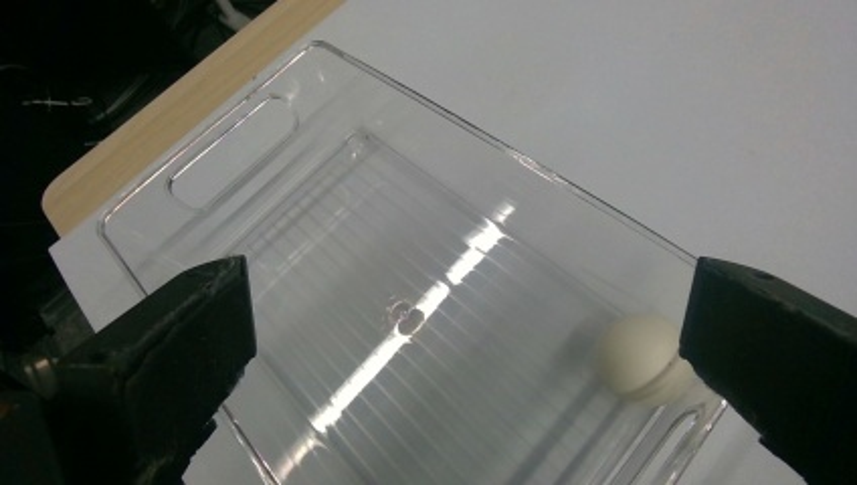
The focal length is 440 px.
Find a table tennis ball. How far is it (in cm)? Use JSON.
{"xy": [643, 370], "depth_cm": 18.0}
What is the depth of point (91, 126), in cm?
135.6
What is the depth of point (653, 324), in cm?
19.0
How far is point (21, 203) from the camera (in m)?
1.059
